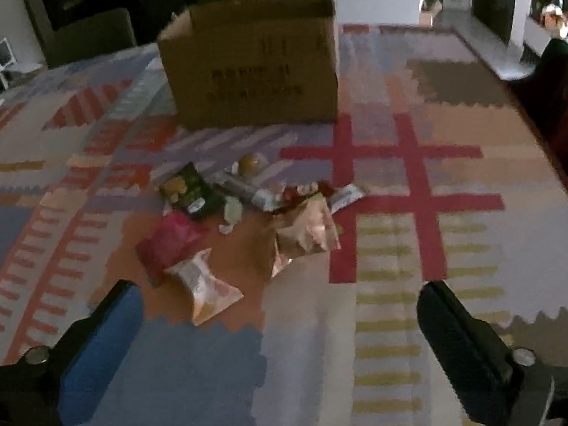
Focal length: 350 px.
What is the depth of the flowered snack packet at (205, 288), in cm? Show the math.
Physical size ≈ 5.5 cm
Opposite edges: (189, 258), (219, 312)
Size in pixels = √((219 − 189)² + (312 − 258)²) = 62 px
Distance = focal length × physical size ÷ size in pixels = 350 × 5.5 ÷ 62 = 31.0 cm
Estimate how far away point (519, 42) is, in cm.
207.9
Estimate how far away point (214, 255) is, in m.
0.336
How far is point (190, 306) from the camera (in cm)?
29.6
